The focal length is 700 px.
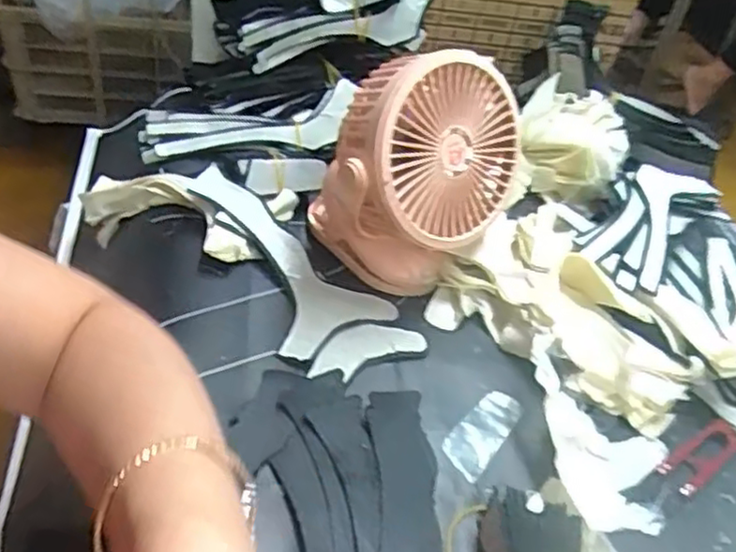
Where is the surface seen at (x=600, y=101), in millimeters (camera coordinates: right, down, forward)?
(207, -156, 637)

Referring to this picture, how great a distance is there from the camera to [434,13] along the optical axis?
0.711 metres

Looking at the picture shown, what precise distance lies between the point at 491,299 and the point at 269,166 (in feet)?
0.661

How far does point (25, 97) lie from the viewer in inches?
59.59

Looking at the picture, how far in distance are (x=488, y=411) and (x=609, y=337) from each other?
8.9cm

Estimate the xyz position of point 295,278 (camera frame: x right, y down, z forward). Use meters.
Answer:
(-0.053, 0.002, 0.512)

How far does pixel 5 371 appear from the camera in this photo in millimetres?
286

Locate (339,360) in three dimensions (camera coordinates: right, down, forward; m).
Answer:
(-0.019, 0.054, 0.455)

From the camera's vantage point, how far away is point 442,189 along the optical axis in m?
0.460

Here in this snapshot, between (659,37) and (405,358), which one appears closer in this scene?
(405,358)

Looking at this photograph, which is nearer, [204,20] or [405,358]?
[405,358]

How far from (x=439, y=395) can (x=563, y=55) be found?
1.284ft

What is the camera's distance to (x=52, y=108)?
149.4cm

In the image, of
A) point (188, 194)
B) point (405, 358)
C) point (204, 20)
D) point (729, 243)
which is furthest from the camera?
point (204, 20)

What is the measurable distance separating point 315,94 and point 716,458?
43.6 cm

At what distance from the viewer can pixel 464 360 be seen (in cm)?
48.6

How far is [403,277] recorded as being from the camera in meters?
0.514

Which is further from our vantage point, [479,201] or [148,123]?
[148,123]

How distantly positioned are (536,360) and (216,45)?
1.502 ft

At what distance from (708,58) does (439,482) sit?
2.066 meters

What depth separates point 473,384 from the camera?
1.542ft

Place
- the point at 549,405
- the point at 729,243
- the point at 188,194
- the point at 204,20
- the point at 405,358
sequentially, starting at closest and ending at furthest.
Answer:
the point at 549,405, the point at 405,358, the point at 188,194, the point at 729,243, the point at 204,20

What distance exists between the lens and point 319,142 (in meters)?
0.588
